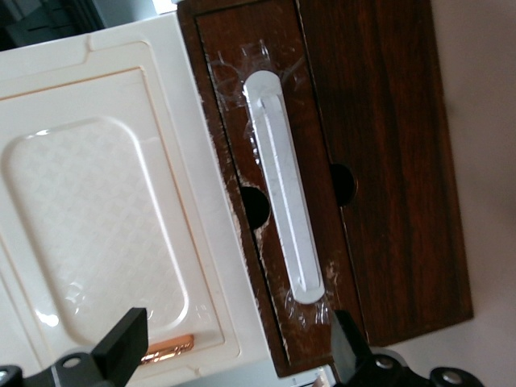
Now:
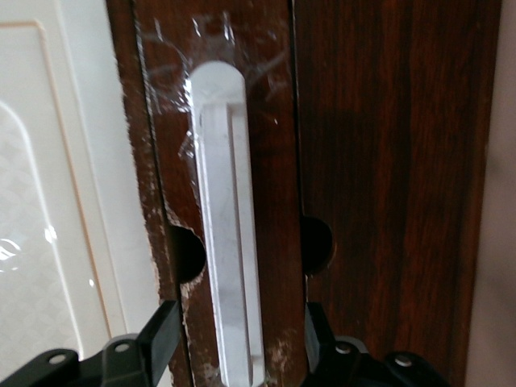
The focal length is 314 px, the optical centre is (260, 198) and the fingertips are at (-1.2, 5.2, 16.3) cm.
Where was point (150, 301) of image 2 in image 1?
[232, 250]
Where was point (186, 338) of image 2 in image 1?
[264, 270]
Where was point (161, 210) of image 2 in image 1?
[235, 176]
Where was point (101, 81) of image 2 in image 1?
[185, 96]
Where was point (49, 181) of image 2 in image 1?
[153, 172]
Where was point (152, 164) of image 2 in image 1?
[226, 145]
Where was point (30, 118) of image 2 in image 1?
[138, 130]
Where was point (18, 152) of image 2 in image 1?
[131, 156]
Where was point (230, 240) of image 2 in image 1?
[293, 178]
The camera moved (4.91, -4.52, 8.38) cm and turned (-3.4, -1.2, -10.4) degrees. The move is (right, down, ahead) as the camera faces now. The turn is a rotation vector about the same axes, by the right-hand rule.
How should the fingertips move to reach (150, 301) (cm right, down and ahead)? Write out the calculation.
In image 1: (232, 250)
Lens distortion: small
Without the rotation = (232, 250) rotated by (3.4, 1.2, 10.4) degrees = (232, 226)
Shift in x = 232 - 150 = 82 px
Pixels from centre = 232 - 260 = -28 px
Depth = (focal length · move right - pixels from centre · move ahead) / shift = (314 · 4.91 - (-28) · 8.38) / 82 = (1541.74 - (-234.64)) / 82 = 1776.38 / 82 = 21.7 cm
Right of the camera = (x - centre x) · depth / focal length = (150 - 260) · 21.7 / 314 = -7.6 cm
Down from the camera = (y - centre y) · depth / focal length = (301 - 198) · 21.7 / 314 = 7.1 cm
Offset = (right, down, depth) - fingertips = (-7.6, 7.1, 21.7) - (-1.2, 5.2, 16.3) = (-6.4, 1.9, 5.4) cm
Between the fingers? no
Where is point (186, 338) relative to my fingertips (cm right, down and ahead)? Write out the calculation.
In image 1: (264, 270)
Lens distortion: small
Without the rotation = (264, 270) rotated by (3.4, 1.2, 10.4) degrees = (259, 251)
Shift in y = 251 - 338 = -87 px
Pixels from centre = 251 - 198 = 53 px
Depth = (focal length · move down - pixels from centre · move ahead) / shift = (314 · (-4.52) - 53 · 8.38) / (-87) = (-1419.28 - 444.14) / (-87) = -1863.42 / (-87) = 21.4 cm
Right of the camera = (x - centre x) · depth / focal length = (186 - 260) · 21.4 / 314 = -5.0 cm
Down from the camera = (y - centre y) · depth / focal length = (338 - 198) · 21.4 / 314 = 9.5 cm
Offset = (right, down, depth) - fingertips = (-5.0, 9.5, 21.4) - (-1.2, 5.2, 16.3) = (-3.8, 4.3, 5.1) cm
Between the fingers? no
